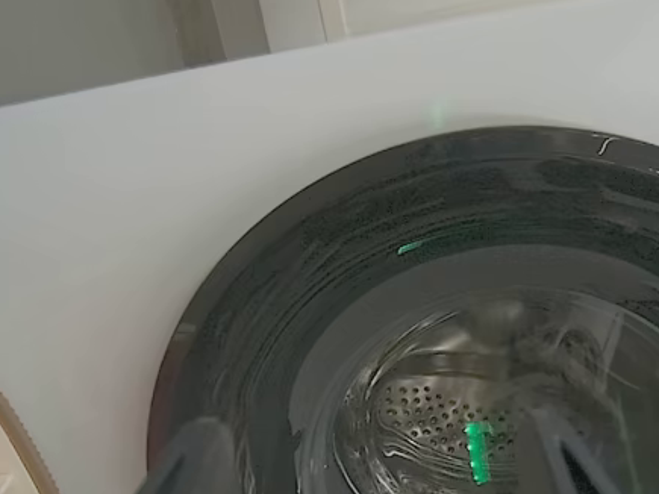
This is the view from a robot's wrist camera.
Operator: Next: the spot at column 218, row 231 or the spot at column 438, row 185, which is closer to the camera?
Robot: the spot at column 438, row 185
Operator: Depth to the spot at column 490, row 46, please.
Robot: 0.379 m
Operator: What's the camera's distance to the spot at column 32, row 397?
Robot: 0.514 m
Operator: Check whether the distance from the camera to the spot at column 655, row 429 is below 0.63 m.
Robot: yes
